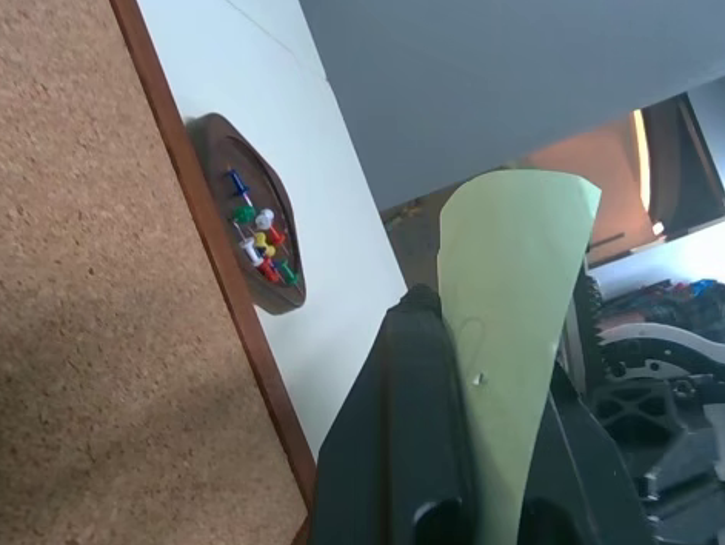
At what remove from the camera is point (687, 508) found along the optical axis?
0.13m

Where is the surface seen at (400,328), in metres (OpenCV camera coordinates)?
(0.005, 0.007, 0.073)

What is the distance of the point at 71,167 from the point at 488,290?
148 mm

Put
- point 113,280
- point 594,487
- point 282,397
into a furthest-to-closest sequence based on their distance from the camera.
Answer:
point 282,397 > point 113,280 > point 594,487

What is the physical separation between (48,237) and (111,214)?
0.03 metres

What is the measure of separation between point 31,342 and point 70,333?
13 mm

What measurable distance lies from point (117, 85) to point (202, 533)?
15.5 centimetres

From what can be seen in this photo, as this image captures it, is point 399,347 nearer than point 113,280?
Yes

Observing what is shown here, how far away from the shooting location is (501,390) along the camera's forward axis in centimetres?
6.6

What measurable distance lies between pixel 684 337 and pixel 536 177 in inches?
5.06

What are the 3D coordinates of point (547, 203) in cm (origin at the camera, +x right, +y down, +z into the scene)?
(2.3, -0.8, 7.3)

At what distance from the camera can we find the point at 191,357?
201mm

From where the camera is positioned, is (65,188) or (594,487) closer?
(594,487)

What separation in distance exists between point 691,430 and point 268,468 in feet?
0.48

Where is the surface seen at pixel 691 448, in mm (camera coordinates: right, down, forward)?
(76, 41, 135)

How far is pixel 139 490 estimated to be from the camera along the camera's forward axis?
0.16 m

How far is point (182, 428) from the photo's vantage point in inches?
7.22

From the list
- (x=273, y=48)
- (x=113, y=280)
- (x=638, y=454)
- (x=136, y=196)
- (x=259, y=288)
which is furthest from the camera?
(x=273, y=48)

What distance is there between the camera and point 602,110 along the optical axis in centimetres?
76.0

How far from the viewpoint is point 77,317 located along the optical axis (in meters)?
0.16

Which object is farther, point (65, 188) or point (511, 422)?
point (65, 188)

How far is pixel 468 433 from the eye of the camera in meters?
0.06

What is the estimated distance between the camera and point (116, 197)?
19.4 centimetres
